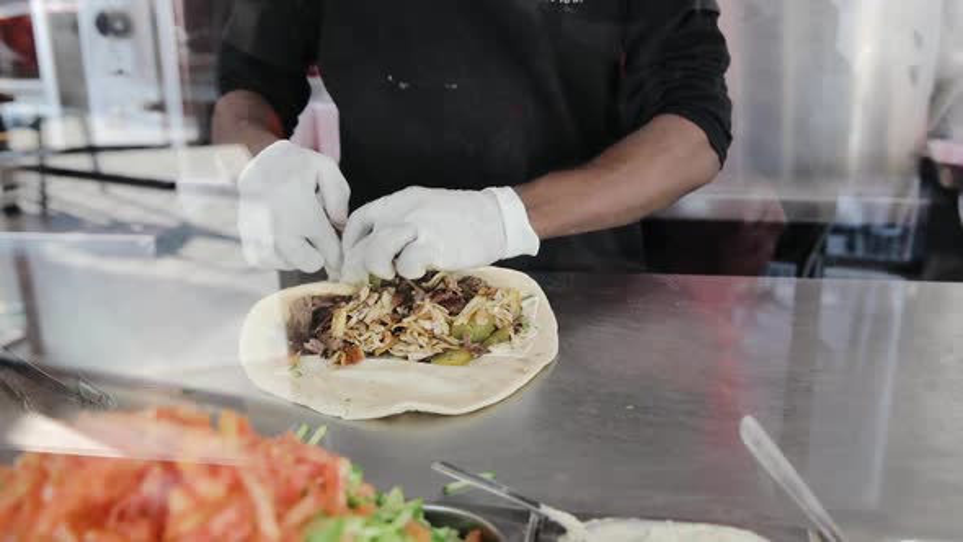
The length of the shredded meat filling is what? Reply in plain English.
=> Looks like 22.0 cm.
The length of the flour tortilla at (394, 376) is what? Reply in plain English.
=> Looks like 28.5 cm.
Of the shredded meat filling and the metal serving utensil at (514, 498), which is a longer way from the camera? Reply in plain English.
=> It would be the shredded meat filling.
